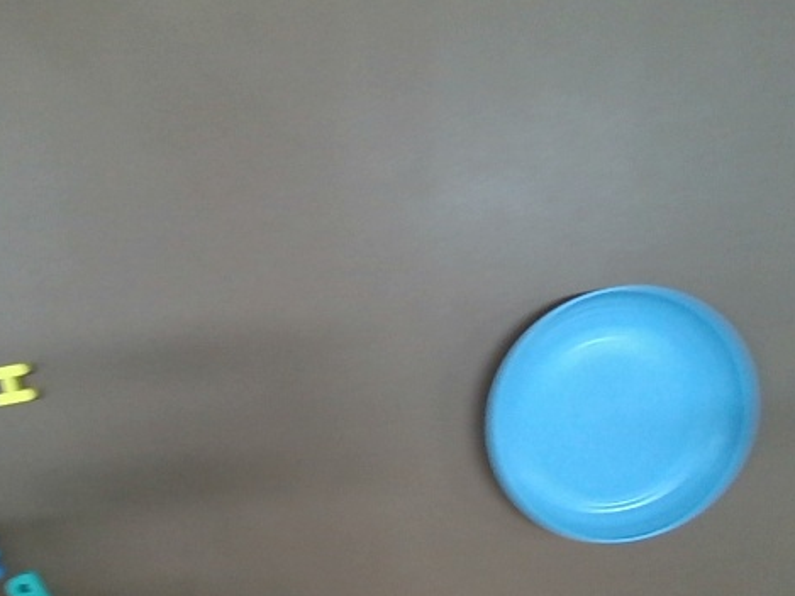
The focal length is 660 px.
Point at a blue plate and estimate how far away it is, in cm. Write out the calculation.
Location: (624, 400)
Edge pixels: (487, 414), (756, 414)
Size in pixels = 756 - 487 = 269 px
True size ≈ 20.0 cm
Distance = focal length · true size / size in pixels = 660 · 20.0 / 269 = 49.1 cm
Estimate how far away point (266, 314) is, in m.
0.495
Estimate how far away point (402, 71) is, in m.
0.460
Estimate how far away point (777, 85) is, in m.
0.459
